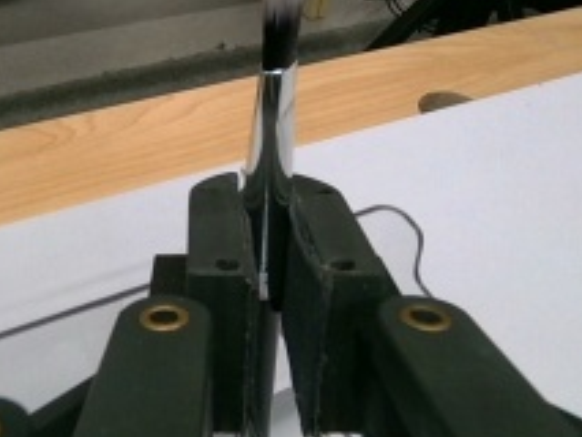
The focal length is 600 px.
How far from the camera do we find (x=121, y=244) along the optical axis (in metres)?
0.278

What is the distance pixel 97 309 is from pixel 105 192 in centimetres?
9.3

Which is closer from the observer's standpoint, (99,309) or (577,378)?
(99,309)

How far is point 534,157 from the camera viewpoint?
0.375 metres

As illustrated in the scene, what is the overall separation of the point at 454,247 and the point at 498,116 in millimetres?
126

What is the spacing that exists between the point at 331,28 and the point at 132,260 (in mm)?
1534

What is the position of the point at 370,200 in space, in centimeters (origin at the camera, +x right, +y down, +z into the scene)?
(4.1, -1.0, 32.7)

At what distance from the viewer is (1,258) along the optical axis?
0.852 ft

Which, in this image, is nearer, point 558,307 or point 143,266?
point 143,266

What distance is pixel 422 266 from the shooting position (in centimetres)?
30.2

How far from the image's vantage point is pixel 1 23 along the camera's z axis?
1454mm

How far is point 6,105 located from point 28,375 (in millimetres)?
1189

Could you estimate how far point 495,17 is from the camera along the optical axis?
4.935ft

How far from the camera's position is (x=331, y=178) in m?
0.333

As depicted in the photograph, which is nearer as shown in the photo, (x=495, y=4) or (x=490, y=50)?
(x=490, y=50)

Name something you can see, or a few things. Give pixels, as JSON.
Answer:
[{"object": "brush", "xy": [282, 69]}]

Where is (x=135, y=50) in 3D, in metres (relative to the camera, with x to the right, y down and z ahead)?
(-0.398, -0.428, 1.453)

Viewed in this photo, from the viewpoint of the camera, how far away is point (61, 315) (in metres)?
0.247
